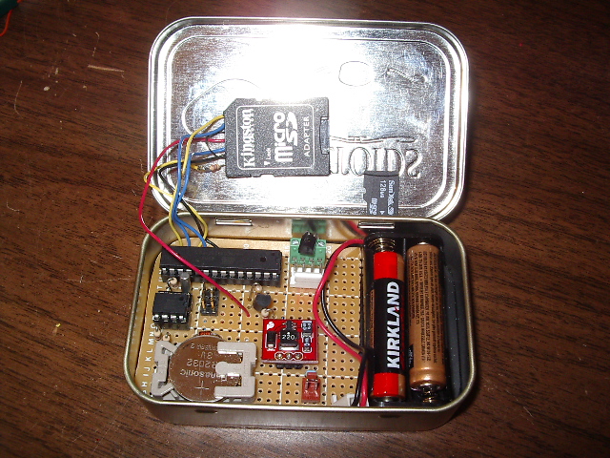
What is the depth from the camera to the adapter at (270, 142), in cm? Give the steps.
Opposite edges: (224, 137), (329, 137)
True size across the line of sight ≈ 3.2 cm
Size in pixels = 329 - 224 = 105 px
Focal length ≈ 670 px
Distance from the camera = focal length × true size / size in pixels = 670 × 3.2 / 105 = 20.4 cm
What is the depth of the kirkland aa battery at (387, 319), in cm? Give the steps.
Opposite edges: (385, 238), (388, 401)
True size across the line of sight ≈ 4.9 cm
Size in pixels = √((388 - 385)² + (401 - 238)²) = 163 px
Distance from the camera = focal length × true size / size in pixels = 670 × 4.9 / 163 = 20.1 cm
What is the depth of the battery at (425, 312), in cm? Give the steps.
Opposite edges: (424, 243), (427, 402)
True size across the line of sight ≈ 4.8 cm
Size in pixels = √((427 - 424)² + (402 - 243)²) = 159 px
Distance from the camera = focal length × true size / size in pixels = 670 × 4.8 / 159 = 20.2 cm
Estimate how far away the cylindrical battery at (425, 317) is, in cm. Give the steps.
Opposite edges: (424, 243), (427, 392)
True size across the line of sight ≈ 4.5 cm
Size in pixels = √((427 - 424)² + (392 - 243)²) = 149 px
Distance from the camera = focal length × true size / size in pixels = 670 × 4.5 / 149 = 20.2 cm
